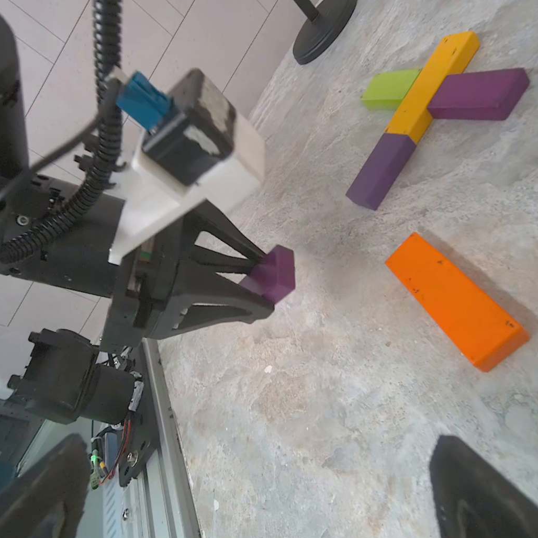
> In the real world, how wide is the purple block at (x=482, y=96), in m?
Roughly 0.036 m.
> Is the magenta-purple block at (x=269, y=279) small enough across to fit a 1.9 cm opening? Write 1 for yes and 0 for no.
0
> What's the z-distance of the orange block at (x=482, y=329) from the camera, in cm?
It's about 18.5 cm away.
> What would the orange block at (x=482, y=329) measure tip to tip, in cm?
It measures roughly 8.8 cm.
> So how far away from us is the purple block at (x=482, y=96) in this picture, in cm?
Approximately 25.0 cm.
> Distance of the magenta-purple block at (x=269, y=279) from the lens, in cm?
25.4 cm or so.
